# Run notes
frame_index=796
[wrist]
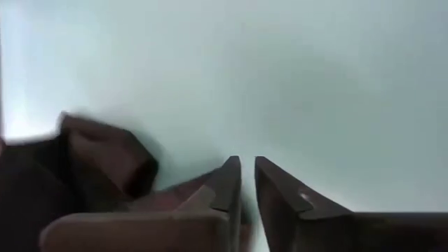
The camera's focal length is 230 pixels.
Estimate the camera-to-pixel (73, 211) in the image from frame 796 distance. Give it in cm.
21.2 cm
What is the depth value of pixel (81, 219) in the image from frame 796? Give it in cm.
3.6 cm
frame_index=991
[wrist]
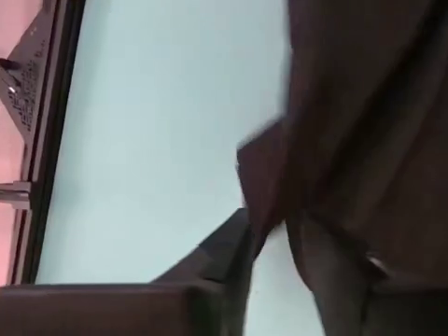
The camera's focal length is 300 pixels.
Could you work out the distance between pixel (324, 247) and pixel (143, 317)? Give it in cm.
5.4 cm
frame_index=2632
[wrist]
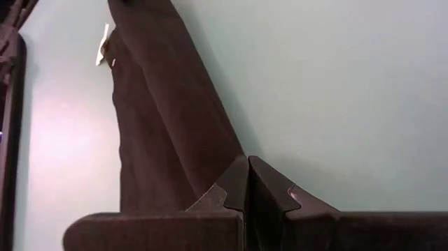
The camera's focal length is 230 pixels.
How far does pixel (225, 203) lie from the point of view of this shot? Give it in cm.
6.3 cm
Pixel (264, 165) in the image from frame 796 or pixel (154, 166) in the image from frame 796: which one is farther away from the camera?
Pixel (154, 166) in the image from frame 796
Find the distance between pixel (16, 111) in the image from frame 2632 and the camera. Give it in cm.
38.5 cm
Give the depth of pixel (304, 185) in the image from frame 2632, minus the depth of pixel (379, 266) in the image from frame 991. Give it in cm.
6.9 cm
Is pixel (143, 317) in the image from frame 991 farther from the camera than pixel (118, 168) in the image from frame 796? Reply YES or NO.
NO
